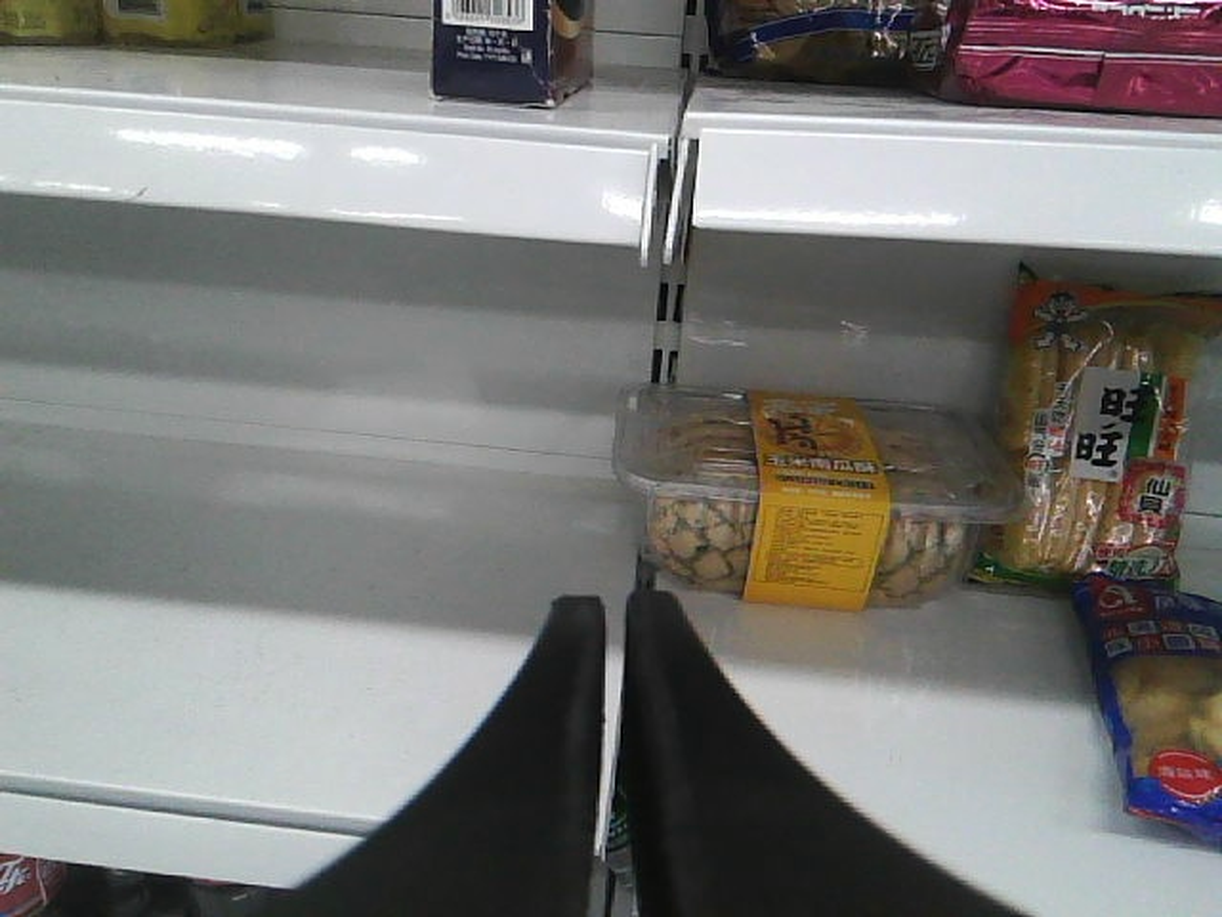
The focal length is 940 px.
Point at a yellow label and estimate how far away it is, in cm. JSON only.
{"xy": [812, 497], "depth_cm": 52.7}
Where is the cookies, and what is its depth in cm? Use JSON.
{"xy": [510, 46], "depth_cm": 31.8}
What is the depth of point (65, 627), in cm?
53.5
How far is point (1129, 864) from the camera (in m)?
0.416
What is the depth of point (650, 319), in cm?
66.7
